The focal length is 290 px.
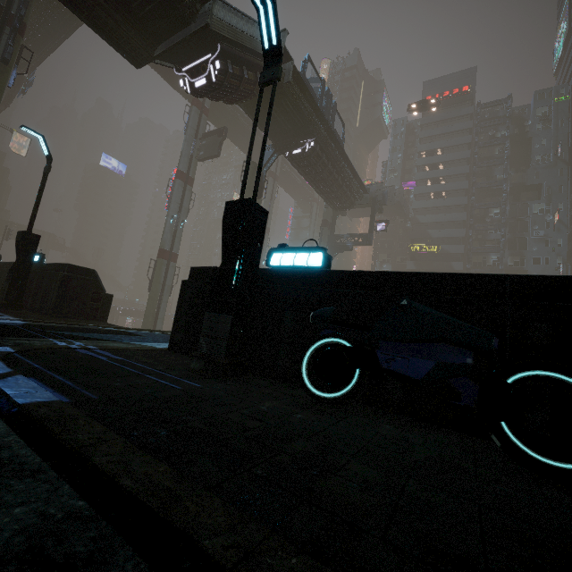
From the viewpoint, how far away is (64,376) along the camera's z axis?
321cm

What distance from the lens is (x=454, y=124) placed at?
54.2 meters

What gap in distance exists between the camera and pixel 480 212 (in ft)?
170

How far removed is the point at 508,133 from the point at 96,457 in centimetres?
6857

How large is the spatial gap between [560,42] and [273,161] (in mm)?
74941

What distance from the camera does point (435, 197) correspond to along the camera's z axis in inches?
2112

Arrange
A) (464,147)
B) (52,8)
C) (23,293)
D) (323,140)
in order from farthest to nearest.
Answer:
1. (464,147)
2. (52,8)
3. (323,140)
4. (23,293)

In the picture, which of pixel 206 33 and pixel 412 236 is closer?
pixel 206 33

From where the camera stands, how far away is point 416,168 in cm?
5881

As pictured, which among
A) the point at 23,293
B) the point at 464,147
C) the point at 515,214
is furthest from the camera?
the point at 464,147

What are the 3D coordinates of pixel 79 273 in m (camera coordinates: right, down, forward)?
(-7.74, -0.48, 10.70)

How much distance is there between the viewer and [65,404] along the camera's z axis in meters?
2.35

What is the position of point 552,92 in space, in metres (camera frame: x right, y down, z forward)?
(46.38, -33.64, 49.72)

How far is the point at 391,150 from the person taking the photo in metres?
61.5

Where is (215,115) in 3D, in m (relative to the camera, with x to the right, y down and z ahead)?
(-10.06, -24.41, 41.00)

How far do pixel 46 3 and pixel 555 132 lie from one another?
7184 centimetres

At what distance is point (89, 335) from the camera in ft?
22.9

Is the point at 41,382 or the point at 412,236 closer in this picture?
the point at 41,382

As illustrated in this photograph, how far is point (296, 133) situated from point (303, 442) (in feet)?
85.3

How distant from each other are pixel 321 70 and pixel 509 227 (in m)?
60.5

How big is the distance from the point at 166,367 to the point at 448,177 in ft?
204

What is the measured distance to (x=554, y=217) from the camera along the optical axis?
150 feet
